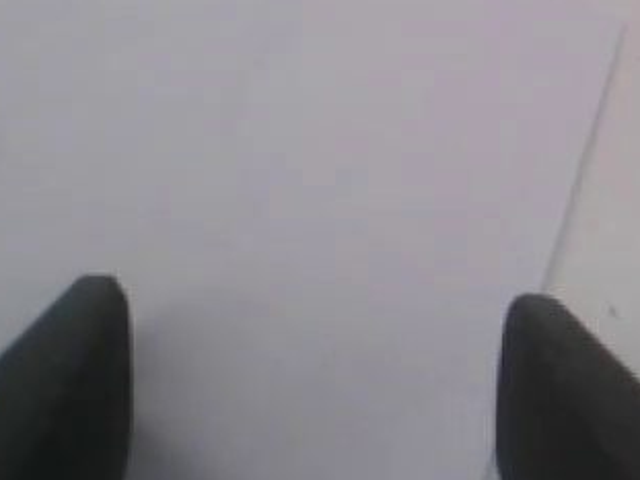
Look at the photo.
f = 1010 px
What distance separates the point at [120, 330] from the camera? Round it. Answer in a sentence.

The depth is 0.11 meters.

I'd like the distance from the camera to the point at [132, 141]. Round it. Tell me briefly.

Roughly 0.14 meters from the viewpoint.

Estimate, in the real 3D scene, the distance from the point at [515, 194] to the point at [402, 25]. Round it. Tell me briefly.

About 0.03 meters, straight-line.

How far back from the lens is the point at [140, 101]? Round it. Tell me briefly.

0.14 meters, roughly.

